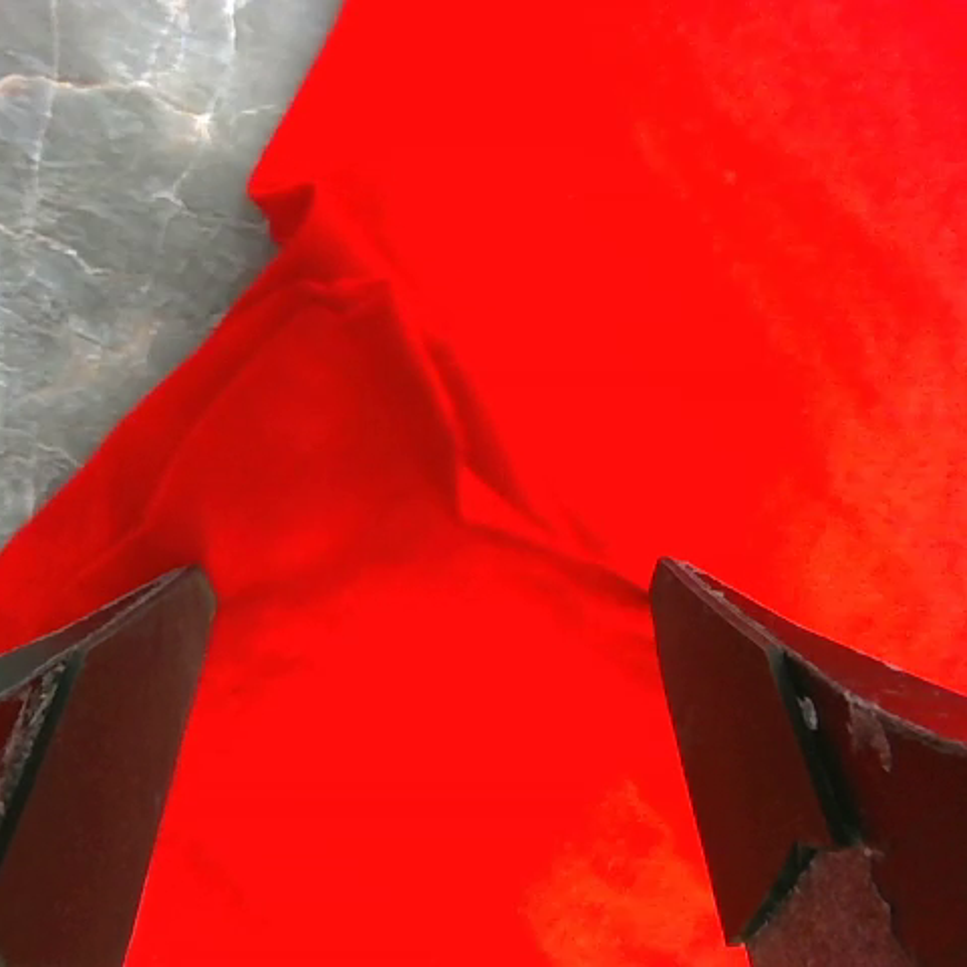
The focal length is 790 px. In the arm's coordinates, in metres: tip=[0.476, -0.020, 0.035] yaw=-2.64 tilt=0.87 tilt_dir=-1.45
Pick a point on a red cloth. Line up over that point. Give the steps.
Red cloth: at (639, 281)
Going straight down, the gripper lands at: (381, 563)
Gap right in the picture: about 0.061 m
Gap up in the picture: about 0.062 m
Picture right, in the arm's axes = (cos(yaw), sin(yaw)) = (cos(-2.64), sin(-2.64)) = (-0.877, -0.481)
Picture up, in the arm's axes = (-sin(yaw), cos(yaw)) = (0.481, -0.877)
Move = gap right * picture right + gap up * picture up = 0.061 * (-0.877, -0.481) + 0.062 * (0.481, -0.877) = (-0.024, -0.084) m
New position = tip + move = (0.476, -0.020) + (-0.024, -0.084) = (0.452, -0.104) m
Distance to move = sqrt((-0.024)^2 + (-0.084)^2) = 0.087 m
Lined up already (within 0.02 m)? 0.087 >= 0.02, so no
